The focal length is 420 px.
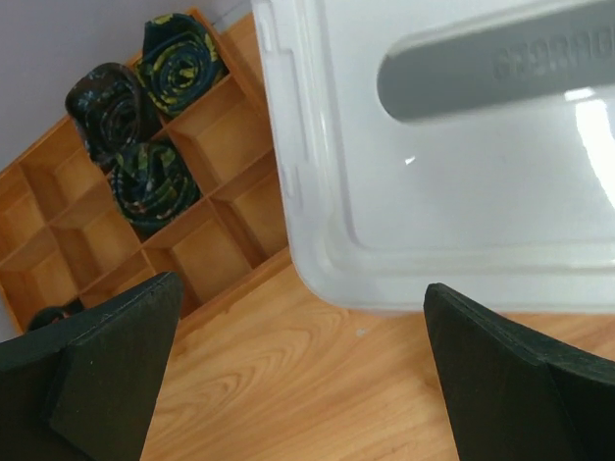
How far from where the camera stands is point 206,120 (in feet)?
1.416

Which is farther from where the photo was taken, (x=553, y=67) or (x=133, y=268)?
(x=133, y=268)

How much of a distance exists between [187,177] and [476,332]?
343 millimetres

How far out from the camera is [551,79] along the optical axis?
225 millimetres

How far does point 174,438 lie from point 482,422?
16.22 inches

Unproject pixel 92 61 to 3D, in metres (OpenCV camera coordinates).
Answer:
(-0.219, -0.172, 0.426)

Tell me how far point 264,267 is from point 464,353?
0.271 metres

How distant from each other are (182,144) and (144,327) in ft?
1.072

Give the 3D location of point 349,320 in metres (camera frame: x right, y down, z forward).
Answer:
(0.039, 0.084, 0.396)

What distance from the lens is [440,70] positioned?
24.0cm

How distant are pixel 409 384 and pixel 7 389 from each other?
14.22 inches

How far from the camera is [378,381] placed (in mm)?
385

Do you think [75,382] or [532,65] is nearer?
[75,382]

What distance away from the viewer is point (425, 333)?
1.241 feet

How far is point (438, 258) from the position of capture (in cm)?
23.9

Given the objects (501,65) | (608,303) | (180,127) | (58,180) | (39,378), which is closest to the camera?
(39,378)

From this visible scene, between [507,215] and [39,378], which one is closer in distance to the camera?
[39,378]

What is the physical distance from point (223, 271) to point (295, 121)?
23.0 cm

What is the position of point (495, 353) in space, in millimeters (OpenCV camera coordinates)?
(42, 27, 94)

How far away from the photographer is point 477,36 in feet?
0.767

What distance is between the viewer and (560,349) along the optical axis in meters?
0.088

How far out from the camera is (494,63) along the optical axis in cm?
23.2

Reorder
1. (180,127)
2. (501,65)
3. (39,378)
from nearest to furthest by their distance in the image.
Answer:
(39,378) → (501,65) → (180,127)
